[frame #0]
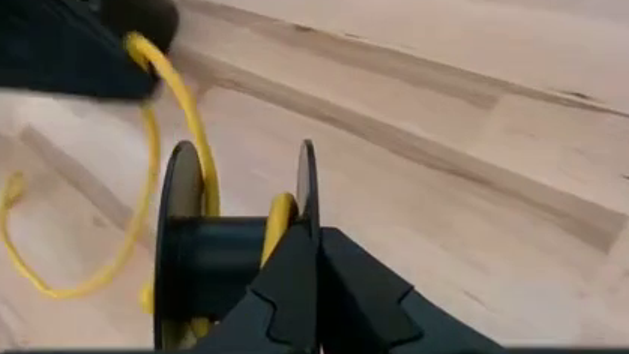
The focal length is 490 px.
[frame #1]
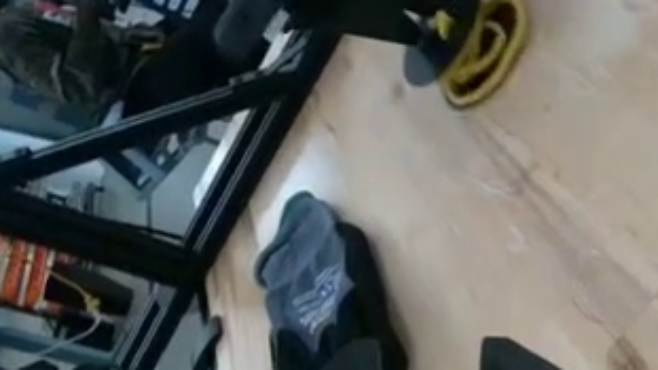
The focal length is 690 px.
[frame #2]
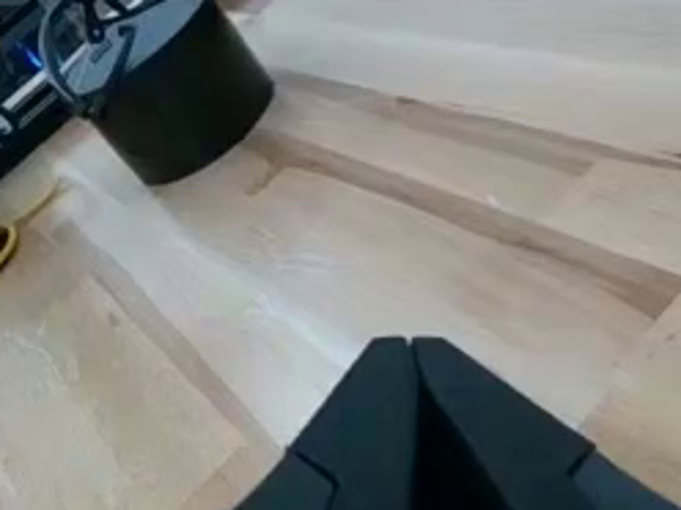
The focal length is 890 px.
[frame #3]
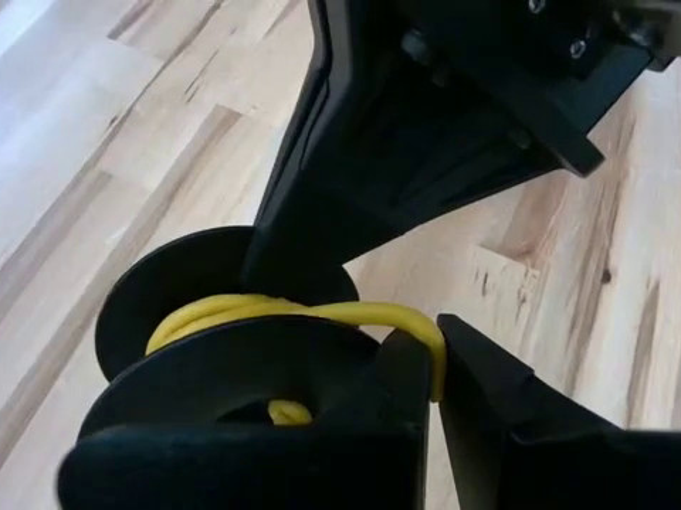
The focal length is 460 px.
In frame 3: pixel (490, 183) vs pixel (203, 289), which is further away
pixel (203, 289)
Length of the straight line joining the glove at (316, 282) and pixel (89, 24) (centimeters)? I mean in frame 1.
around 207.1 cm
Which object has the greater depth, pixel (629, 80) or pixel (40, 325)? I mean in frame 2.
pixel (40, 325)
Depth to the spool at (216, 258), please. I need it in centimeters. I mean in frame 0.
around 11.7 cm
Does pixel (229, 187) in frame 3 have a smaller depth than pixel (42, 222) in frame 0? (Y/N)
Y
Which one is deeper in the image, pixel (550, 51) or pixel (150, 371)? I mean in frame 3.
pixel (150, 371)
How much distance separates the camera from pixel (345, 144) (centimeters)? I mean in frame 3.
around 9.1 cm
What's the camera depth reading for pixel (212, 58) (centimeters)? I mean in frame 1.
around 240.6 cm
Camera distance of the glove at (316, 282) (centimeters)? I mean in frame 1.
around 44.6 cm
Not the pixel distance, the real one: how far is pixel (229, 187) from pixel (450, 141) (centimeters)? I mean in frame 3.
around 19.8 cm
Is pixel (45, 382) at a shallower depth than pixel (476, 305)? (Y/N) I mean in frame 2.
N
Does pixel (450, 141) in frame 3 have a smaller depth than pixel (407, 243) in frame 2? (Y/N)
Y
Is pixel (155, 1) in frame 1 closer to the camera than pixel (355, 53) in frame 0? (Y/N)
N
